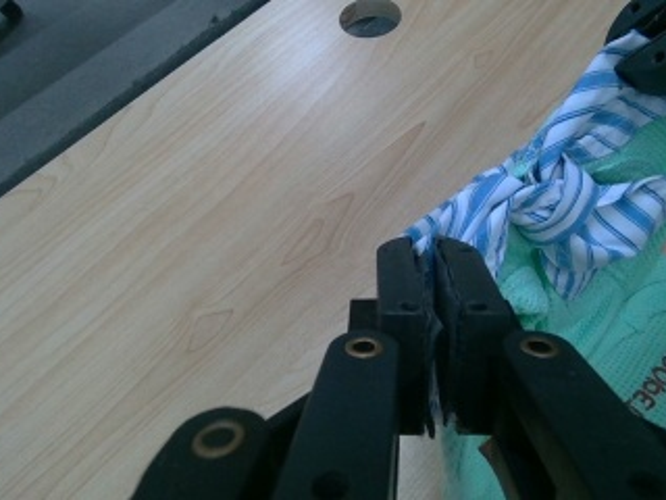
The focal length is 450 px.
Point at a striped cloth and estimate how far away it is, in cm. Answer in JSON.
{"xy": [590, 223], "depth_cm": 11.7}
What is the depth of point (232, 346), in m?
0.24
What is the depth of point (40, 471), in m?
0.22
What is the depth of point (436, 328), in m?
0.09
